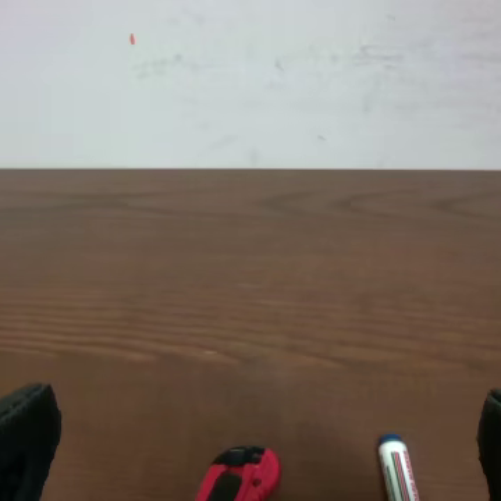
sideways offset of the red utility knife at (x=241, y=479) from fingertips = 1.2cm to the left.
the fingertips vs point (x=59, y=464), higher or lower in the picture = Higher.
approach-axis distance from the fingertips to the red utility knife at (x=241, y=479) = 9.1cm.
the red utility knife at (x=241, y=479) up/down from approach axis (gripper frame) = 14.3cm down.
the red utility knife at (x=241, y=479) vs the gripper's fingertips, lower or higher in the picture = Lower.
